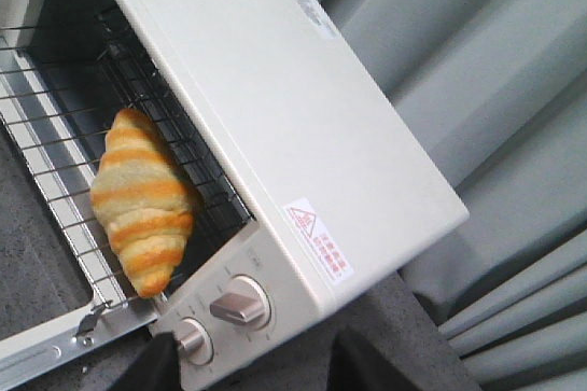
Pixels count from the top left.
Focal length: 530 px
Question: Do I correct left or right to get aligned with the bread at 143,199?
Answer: left

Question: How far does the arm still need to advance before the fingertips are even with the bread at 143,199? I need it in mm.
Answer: around 254mm

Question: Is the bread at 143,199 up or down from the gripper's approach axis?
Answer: down

